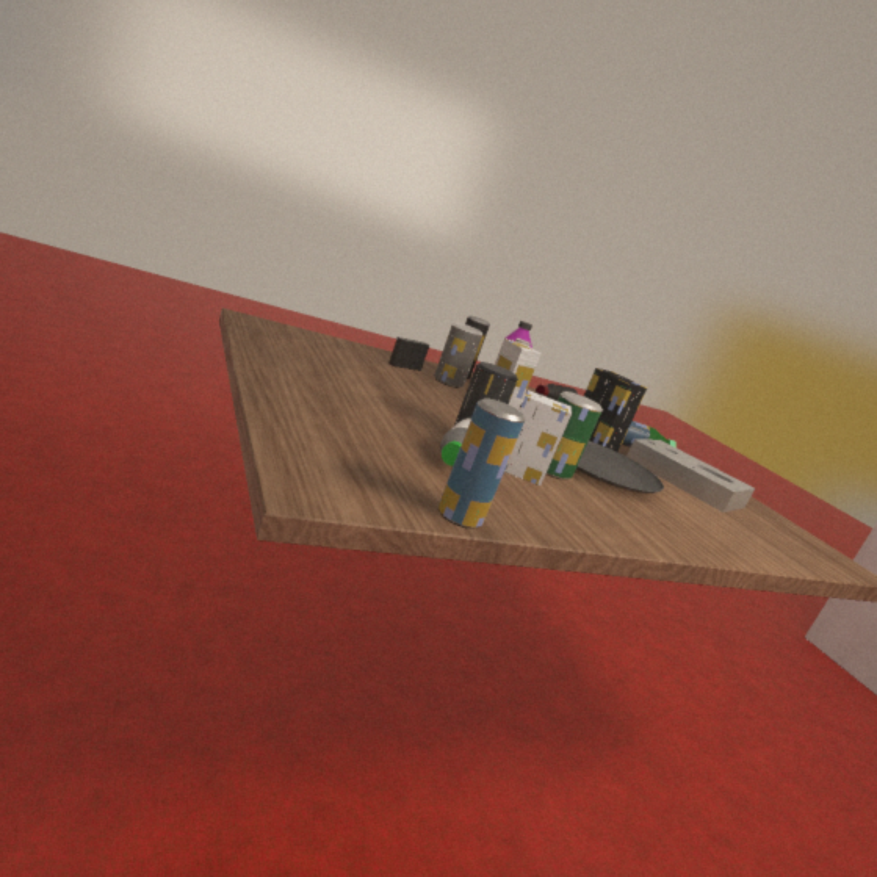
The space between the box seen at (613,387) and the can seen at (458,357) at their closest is 0.233 m.
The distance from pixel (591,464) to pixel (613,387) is 0.198 m.
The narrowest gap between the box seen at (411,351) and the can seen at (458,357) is 0.032 m.
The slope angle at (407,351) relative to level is 89°.
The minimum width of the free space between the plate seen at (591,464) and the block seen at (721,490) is 0.054 m.
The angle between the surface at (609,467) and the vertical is 88°.
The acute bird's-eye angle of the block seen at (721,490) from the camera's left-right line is 47°.
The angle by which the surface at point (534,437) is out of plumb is 0°.
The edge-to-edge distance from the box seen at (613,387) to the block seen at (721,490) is 0.028 m.
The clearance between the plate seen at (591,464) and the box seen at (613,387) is 0.034 m.
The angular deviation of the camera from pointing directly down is 73°.
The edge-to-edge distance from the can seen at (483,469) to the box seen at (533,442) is 0.185 m.
